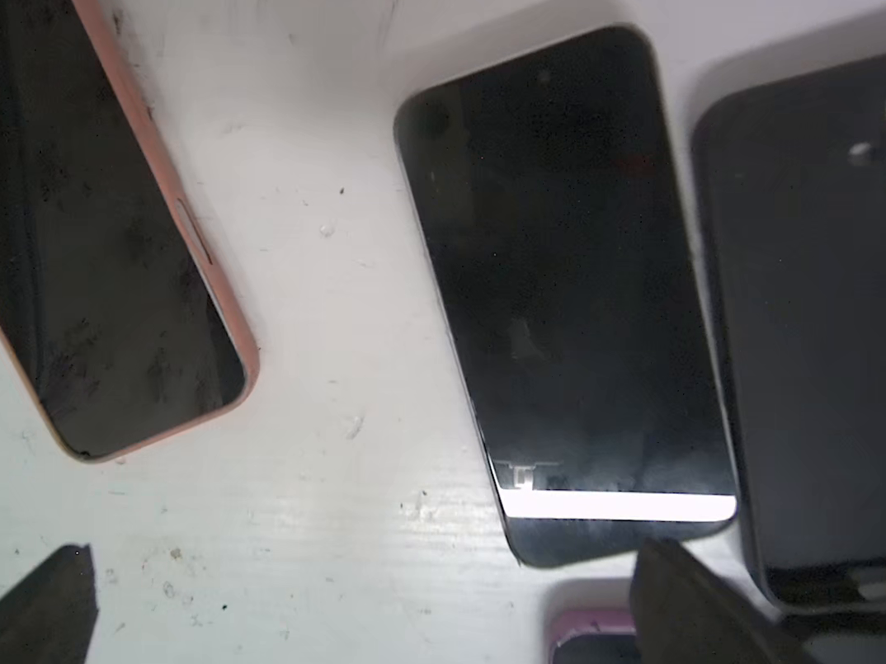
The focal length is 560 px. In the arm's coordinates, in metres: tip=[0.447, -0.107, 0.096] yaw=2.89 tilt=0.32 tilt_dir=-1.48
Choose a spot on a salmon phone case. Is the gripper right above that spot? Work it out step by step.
Salmon phone case: pixel (149, 131)
Where the gripper would land: (398, 379)
Error right in the image ≈ -0.073 m
Error up in the image ≈ 0.073 m
Image right, in the arm's axes = (cos(yaw), sin(yaw)) = (cos(2.89), sin(2.89)) = (-0.969, 0.249)
Image up, in the arm's axes = (-sin(yaw), cos(yaw)) = (-0.249, -0.969)
Move = error right · image right + error up · image up = -0.073 · (-0.969, 0.249) + 0.073 · (-0.249, -0.969) = (0.053, -0.089) m
Goal = tip + move = (0.447, -0.107) + (0.053, -0.089) = (0.500, -0.196) m
Distance to move = √(0.053² + (-0.089)²) = 0.104 m
Lined up (within 0.02 m)? 0.104 ≥ 0.02, so no
